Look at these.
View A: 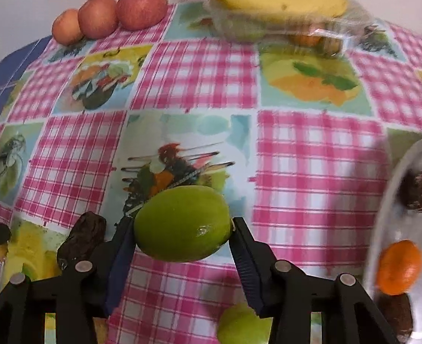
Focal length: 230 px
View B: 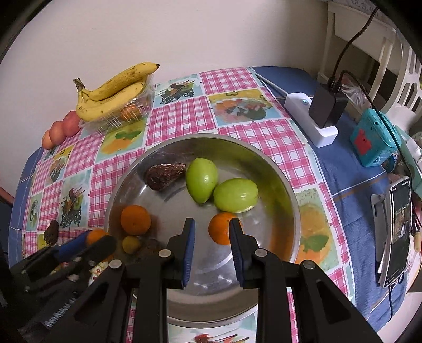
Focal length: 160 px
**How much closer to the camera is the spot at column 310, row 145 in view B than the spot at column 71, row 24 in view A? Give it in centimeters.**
5.4 centimetres

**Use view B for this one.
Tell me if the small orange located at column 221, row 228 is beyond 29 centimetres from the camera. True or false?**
False

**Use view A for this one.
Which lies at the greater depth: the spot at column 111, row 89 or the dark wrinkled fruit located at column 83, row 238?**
The spot at column 111, row 89

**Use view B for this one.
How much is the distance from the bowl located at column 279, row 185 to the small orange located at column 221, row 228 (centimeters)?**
8.3 centimetres

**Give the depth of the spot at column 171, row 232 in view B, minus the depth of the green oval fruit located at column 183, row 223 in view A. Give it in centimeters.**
9.8 centimetres

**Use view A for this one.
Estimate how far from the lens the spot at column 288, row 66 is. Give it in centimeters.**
21.7 centimetres

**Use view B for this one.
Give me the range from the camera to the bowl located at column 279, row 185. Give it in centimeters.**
17.7 centimetres

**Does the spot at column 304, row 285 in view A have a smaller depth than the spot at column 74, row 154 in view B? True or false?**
True

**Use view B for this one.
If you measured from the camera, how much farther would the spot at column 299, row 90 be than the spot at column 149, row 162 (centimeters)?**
8.5 centimetres

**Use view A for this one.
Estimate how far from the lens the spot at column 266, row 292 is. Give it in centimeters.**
7.2 centimetres

